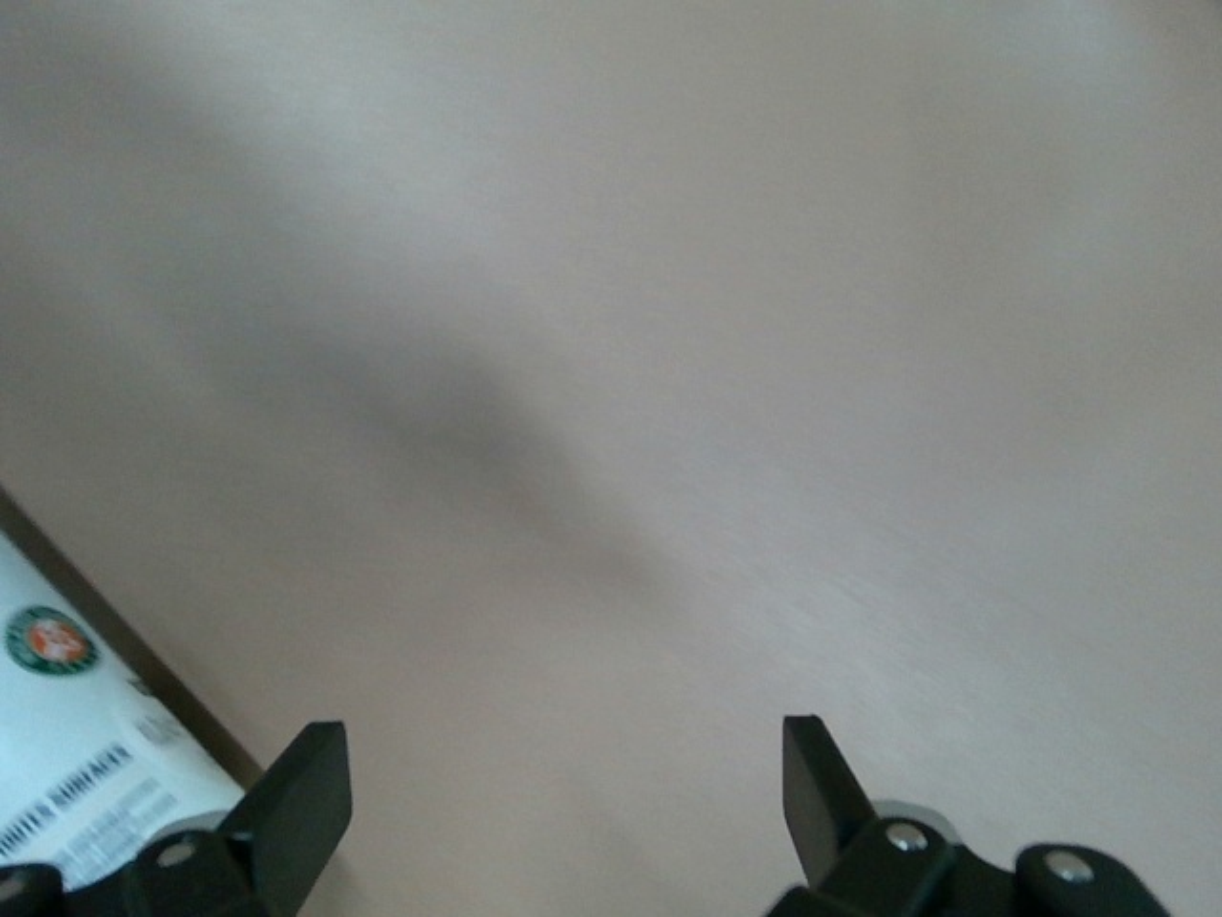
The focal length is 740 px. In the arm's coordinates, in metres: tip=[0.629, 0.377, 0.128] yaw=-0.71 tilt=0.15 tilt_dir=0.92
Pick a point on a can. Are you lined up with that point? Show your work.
Can: pixel (104, 772)
Spot straight below the gripper: (588, 624)
Offset right in the image ≈ -0.139 m
Offset up in the image ≈ -0.026 m
Image right, in the arm's axes = (cos(yaw), sin(yaw)) = (cos(-0.71), sin(-0.71)) = (0.758, -0.652)
Image up, in the arm's axes = (-sin(yaw), cos(yaw)) = (0.652, 0.758)
Move = offset right · image right + offset up · image up = -0.139 · (0.758, -0.652) + (-0.026) · (0.652, 0.758) = (-0.122, 0.071) m
Target = tip + move = (0.629, 0.377) + (-0.122, 0.071) = (0.507, 0.448) m
Distance to move = √((-0.122)² + 0.071²) = 0.141 m
Lined up (within 0.02 m)? 0.141 ≥ 0.02, so no
